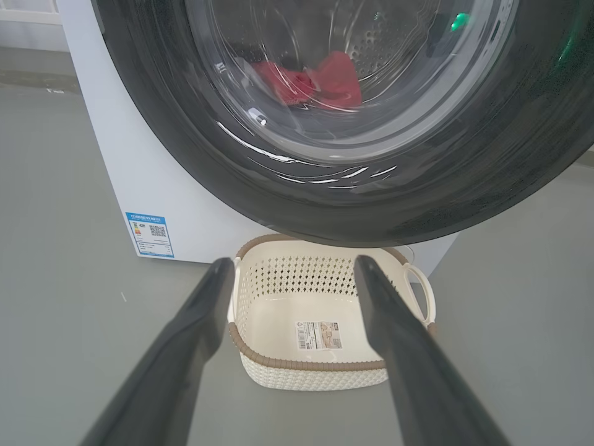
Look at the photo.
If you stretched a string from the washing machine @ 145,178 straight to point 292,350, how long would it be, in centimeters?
around 37.3 cm
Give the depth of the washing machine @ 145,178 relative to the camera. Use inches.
around 18.5 in
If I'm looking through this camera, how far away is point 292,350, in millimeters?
around 514 mm
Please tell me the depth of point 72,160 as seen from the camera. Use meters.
around 0.838 m
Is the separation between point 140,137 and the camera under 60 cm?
yes
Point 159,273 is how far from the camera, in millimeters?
around 602 mm
